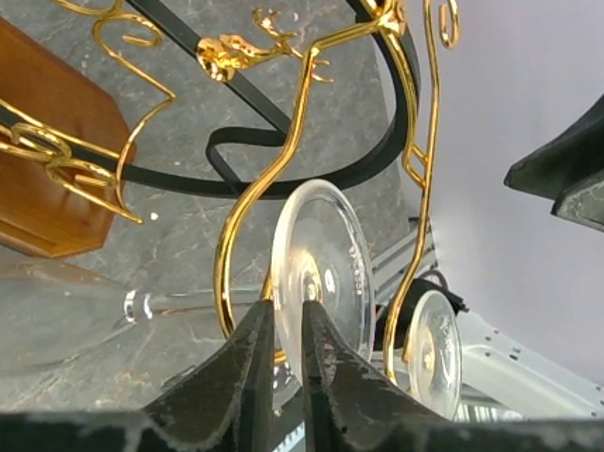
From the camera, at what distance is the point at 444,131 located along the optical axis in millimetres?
841

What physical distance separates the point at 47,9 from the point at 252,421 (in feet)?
1.335

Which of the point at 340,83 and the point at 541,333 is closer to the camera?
the point at 340,83

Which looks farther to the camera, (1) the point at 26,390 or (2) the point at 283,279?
(1) the point at 26,390

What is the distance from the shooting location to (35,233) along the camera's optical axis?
0.361 meters

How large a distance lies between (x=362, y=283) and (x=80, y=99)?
29.5 centimetres

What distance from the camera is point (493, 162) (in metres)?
0.813

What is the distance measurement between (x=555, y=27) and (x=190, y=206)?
1.768 ft

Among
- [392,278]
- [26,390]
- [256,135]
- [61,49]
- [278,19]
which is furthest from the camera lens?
[392,278]

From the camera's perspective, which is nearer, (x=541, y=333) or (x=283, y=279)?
(x=283, y=279)

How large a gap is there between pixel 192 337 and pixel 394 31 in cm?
35.7

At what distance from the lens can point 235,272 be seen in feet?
1.749

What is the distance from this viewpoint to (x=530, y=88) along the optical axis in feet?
2.477

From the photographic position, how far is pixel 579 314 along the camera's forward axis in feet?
2.654

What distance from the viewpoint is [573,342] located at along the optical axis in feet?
2.712

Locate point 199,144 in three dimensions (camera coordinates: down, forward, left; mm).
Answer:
(-75, 507, 95)

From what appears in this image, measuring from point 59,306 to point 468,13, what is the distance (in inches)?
26.04

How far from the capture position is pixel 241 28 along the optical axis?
56.7 cm

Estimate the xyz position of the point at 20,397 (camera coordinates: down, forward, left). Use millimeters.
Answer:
(114, 358, 187)

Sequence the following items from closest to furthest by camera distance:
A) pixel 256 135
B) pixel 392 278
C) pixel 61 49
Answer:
pixel 256 135 < pixel 61 49 < pixel 392 278

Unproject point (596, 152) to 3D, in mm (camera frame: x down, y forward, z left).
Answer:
(-42, 320, -171)

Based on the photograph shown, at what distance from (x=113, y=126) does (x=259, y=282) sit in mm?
221

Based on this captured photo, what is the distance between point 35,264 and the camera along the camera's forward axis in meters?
0.370
